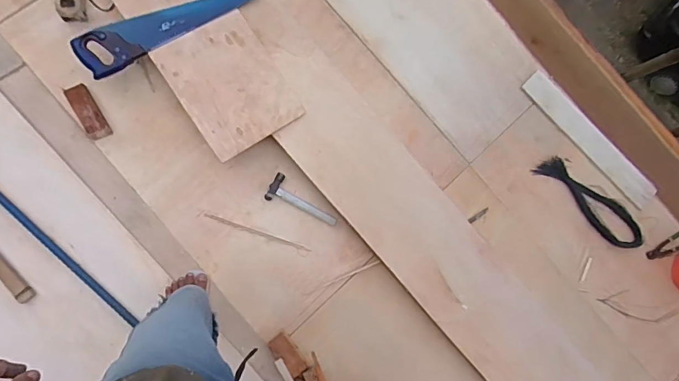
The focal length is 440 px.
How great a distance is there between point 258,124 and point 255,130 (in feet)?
0.069

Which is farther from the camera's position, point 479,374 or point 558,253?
point 558,253

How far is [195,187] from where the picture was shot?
4.304ft

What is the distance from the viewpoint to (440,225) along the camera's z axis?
4.324ft

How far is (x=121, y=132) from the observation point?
130.0 cm

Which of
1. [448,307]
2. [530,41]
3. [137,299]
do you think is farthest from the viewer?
[530,41]

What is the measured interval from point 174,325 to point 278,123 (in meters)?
0.748

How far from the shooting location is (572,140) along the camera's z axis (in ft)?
5.081

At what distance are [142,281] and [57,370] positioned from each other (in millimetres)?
298

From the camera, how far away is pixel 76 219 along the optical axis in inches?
48.82

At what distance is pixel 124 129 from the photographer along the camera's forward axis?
1.304 meters

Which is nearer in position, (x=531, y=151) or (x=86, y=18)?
(x=86, y=18)

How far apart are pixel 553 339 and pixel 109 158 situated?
4.831ft

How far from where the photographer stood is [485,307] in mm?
1351

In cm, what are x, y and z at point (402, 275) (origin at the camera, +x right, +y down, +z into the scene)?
(19.4, 26.4, 136.5)

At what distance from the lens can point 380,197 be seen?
131.6 centimetres

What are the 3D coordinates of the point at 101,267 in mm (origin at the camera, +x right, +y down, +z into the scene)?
(-673, 219, 1232)

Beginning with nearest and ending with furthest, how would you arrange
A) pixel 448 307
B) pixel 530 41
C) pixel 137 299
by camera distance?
pixel 137 299
pixel 448 307
pixel 530 41

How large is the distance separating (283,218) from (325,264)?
19.3 centimetres

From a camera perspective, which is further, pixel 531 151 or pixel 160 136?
pixel 531 151

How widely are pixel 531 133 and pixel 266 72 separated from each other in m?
0.908

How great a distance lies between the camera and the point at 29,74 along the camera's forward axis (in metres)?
1.270

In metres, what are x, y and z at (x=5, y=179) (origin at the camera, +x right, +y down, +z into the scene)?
(-0.927, -0.029, 1.208)
